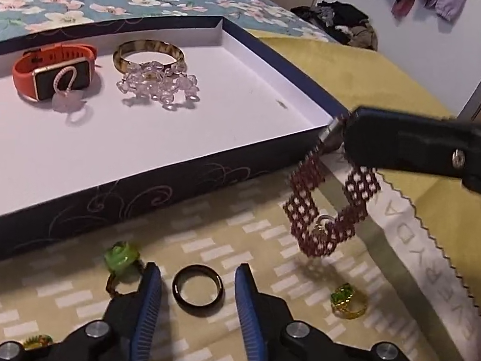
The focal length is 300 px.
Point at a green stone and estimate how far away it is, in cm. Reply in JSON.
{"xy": [122, 253], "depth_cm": 12.3}
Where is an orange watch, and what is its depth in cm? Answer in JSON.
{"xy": [41, 76], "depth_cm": 17.0}
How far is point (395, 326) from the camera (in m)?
0.128
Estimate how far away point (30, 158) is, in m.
0.154
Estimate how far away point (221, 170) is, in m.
0.150
